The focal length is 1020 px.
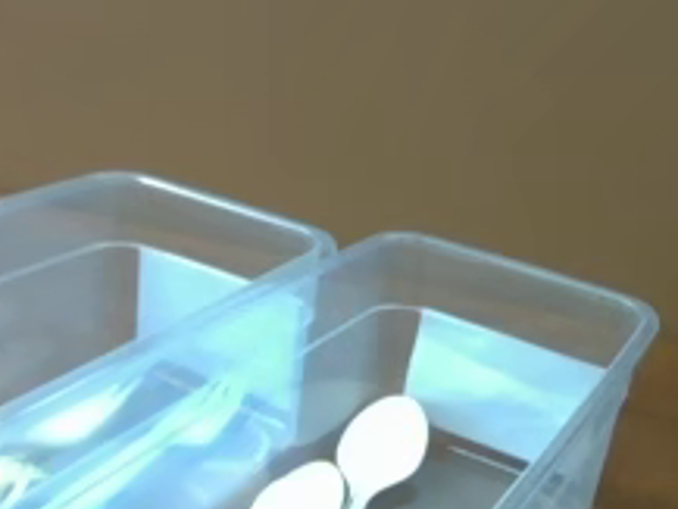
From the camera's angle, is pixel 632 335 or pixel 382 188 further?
pixel 382 188

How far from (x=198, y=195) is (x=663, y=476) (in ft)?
0.826

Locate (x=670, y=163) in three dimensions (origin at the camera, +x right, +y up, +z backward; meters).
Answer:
(0.191, 0.052, -0.565)

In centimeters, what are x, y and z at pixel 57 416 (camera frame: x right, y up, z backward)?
(-9.2, -5.5, -35.2)

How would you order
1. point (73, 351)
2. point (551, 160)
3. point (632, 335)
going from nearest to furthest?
point (632, 335)
point (73, 351)
point (551, 160)

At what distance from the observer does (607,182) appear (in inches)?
22.94

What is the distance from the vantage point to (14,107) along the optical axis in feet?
2.341

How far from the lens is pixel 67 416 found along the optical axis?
35.7cm

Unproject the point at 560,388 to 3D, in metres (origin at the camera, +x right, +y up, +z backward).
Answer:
(0.096, -0.058, -0.428)

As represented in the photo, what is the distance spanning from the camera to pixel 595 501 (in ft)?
1.425

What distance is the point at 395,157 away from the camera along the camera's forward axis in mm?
628

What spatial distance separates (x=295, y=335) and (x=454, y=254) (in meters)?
0.076

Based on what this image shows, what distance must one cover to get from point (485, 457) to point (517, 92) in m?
0.229

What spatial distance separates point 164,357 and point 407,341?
12.3cm

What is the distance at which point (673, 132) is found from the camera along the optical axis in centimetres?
55.7

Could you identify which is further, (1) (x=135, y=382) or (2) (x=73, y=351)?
(2) (x=73, y=351)

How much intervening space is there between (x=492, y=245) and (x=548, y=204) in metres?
0.046

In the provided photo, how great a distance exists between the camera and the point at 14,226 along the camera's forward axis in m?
0.442

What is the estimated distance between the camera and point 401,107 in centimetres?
61.5

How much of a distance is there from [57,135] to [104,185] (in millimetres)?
255

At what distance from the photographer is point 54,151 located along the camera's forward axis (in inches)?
28.20

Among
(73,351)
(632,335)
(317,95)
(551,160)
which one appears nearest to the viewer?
(632,335)
